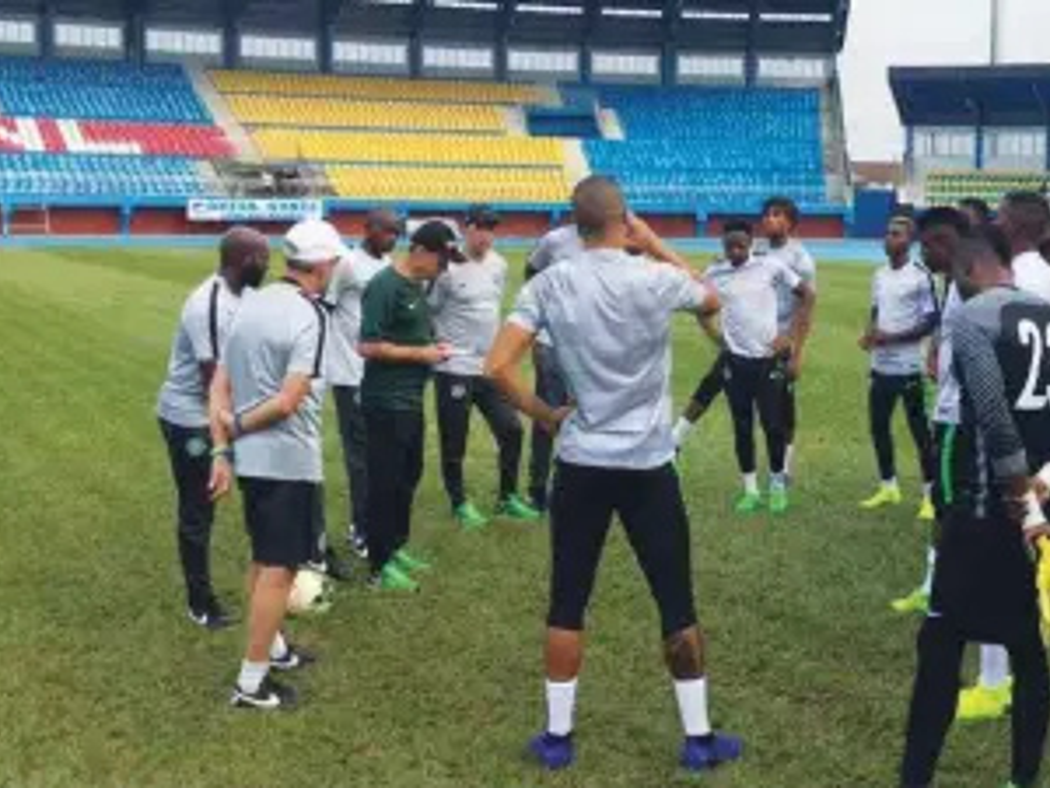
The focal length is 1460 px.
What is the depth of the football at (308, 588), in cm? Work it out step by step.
Endpoints: (306, 567), (306, 613)
Actual span ≈ 24.8 cm
Span in pixels = 613 − 567 = 46 px
Distance = focal length × actual span / span in pixels = 1460 × 24.8 / 46 = 787.1 cm
